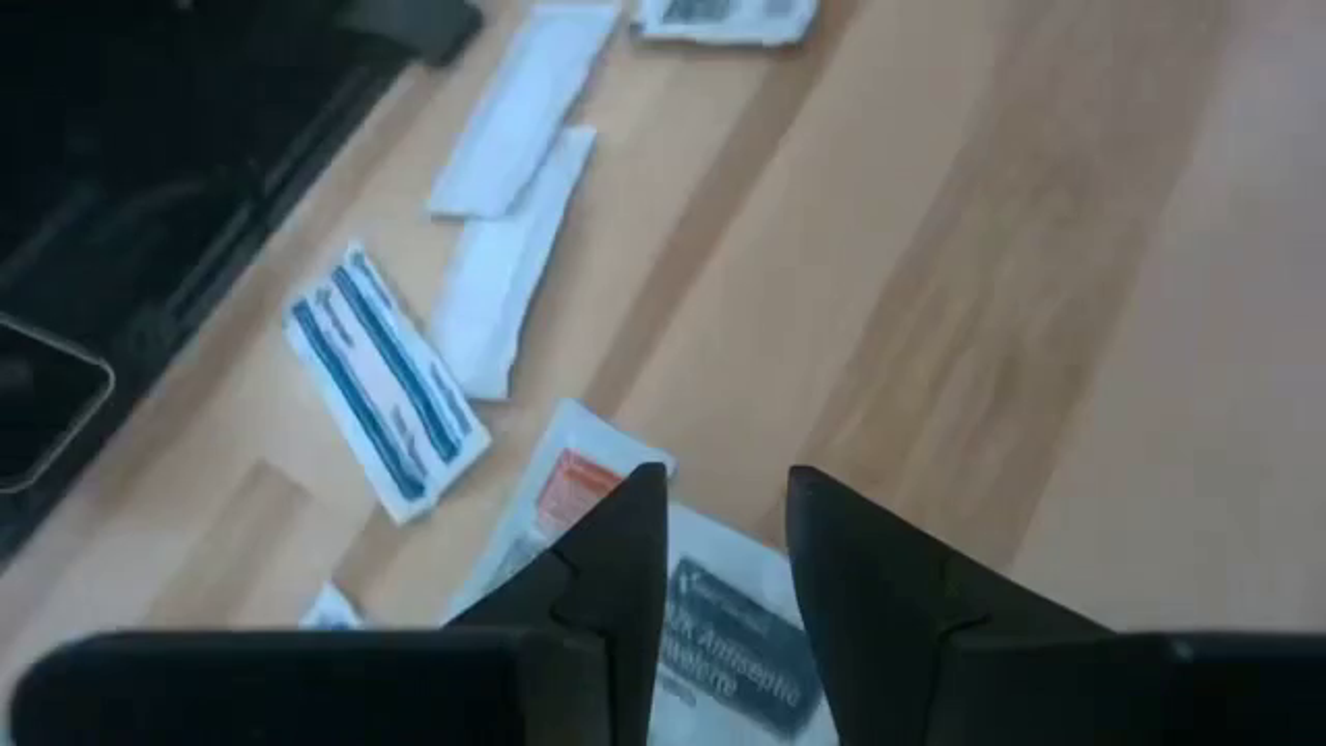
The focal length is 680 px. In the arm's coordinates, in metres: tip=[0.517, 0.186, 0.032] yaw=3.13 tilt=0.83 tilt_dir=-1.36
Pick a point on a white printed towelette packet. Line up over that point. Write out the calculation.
White printed towelette packet: pixel (411, 427)
Where the gripper would land: (757, 536)
Error right in the picture ≈ -0.089 m
Error up in the picture ≈ 0.033 m
Picture right, in the arm's axes = (cos(yaw), sin(yaw)) = (cos(3.13), sin(3.13)) = (-1.000, 0.012)
Picture up, in the arm's axes = (-sin(yaw), cos(yaw)) = (-0.012, -1.000)
Move = error right · picture right + error up · picture up = -0.089 · (-1.000, 0.012) + 0.033 · (-0.012, -1.000) = (0.089, -0.034) m
Goal = tip + move = (0.517, 0.186) + (0.089, -0.034) = (0.606, 0.152) m
Length of the move = √(0.089² + (-0.034)²) = 0.095 m
Lined up already (within 0.02 m)? 0.095 ≥ 0.02, so no
